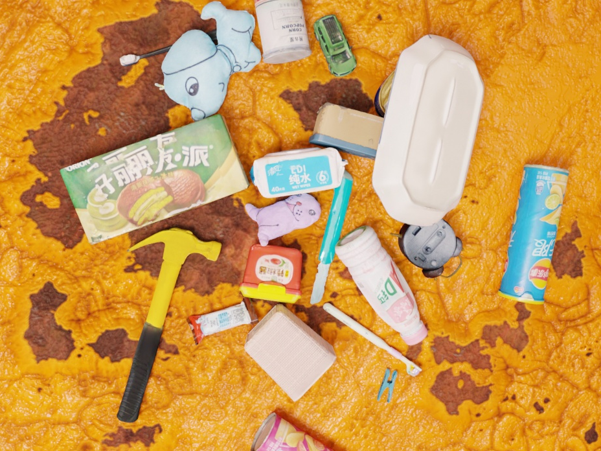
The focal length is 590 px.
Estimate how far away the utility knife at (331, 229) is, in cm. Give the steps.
Opposite edges: (347, 172), (315, 303)
Real size across the line of sight: about 20.9 cm
Size in the image = sqrt((347 - 315)^2 + (303 - 172)^2) = 135 px
Distance from the camera = focal length * real size / size in the image = 590 * 20.9 / 135 = 91.3 cm
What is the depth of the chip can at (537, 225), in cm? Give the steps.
Opposite edges: (549, 166), (521, 301)
Real size across the line of sight: about 21.7 cm
Size in the image = sqrt((549 - 521)^2 + (301 - 166)^2) = 138 px
Distance from the camera = focal length * real size / size in the image = 590 * 21.7 / 138 = 92.8 cm
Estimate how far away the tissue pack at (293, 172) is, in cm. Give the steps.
Opposite edges: (251, 176), (347, 162)
Real size across the line of sight: about 14.2 cm
Size in the image = sqrt((347 - 251)^2 + (176 - 162)^2) = 97 px
Distance from the camera = focal length * real size / size in the image = 590 * 14.2 / 97 = 86.4 cm
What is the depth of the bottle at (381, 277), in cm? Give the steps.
Opposite edges: (349, 233), (419, 342)
Real size across the line of sight: about 20.0 cm
Size in the image = sqrt((419 - 349)^2 + (342 - 233)^2) = 130 px
Distance from the camera = focal length * real size / size in the image = 590 * 20.0 / 130 = 90.8 cm
